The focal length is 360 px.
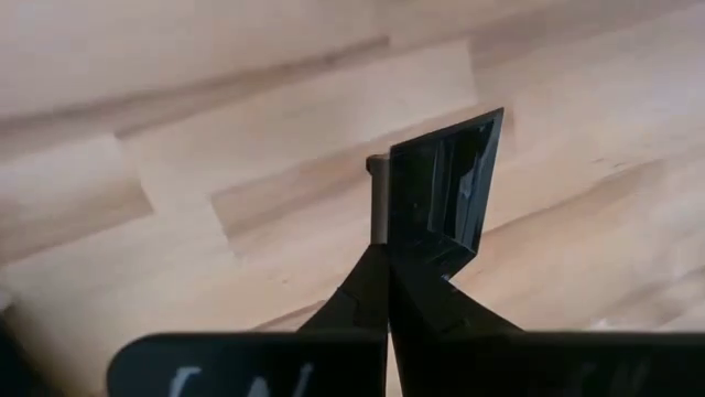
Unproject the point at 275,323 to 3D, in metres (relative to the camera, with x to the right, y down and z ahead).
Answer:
(-0.051, 0.079, 0.231)

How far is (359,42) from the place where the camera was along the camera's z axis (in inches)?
7.66

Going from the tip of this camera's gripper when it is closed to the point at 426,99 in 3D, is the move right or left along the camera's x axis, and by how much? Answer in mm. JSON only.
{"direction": "right", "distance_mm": 33}

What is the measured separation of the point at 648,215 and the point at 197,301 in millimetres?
365

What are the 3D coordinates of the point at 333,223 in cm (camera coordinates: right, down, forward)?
(-1.4, 1.3, 22.2)

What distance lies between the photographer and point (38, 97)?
160 millimetres

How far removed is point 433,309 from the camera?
6.6cm

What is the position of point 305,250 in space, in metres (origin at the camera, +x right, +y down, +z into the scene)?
(-0.031, 0.031, 0.222)

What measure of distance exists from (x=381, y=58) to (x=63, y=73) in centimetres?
15.5

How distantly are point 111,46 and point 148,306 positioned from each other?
13.7 cm

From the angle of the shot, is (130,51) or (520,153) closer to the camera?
(130,51)

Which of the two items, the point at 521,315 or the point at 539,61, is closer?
the point at 539,61

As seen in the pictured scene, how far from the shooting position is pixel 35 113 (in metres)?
0.161

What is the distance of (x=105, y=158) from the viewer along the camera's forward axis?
175 mm

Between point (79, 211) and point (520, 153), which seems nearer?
point (79, 211)

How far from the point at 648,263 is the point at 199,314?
38.3 cm

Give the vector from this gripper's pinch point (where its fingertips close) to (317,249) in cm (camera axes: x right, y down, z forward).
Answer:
(-3.4, 1.1, 11.4)

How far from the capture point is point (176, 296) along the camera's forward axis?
0.206m

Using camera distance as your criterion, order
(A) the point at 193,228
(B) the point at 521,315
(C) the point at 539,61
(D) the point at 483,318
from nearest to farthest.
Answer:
(D) the point at 483,318
(A) the point at 193,228
(C) the point at 539,61
(B) the point at 521,315

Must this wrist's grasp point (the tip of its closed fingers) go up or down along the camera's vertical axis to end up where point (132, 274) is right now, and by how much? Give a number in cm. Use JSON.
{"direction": "down", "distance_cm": 2.1}

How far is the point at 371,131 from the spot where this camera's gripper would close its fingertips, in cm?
11.9

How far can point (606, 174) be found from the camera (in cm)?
27.9

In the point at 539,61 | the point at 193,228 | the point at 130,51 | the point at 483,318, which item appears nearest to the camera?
the point at 483,318

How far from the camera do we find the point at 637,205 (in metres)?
0.300

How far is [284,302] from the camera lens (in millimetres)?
228

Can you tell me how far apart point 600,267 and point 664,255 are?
0.259 feet

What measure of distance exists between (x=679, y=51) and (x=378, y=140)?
0.800 ft
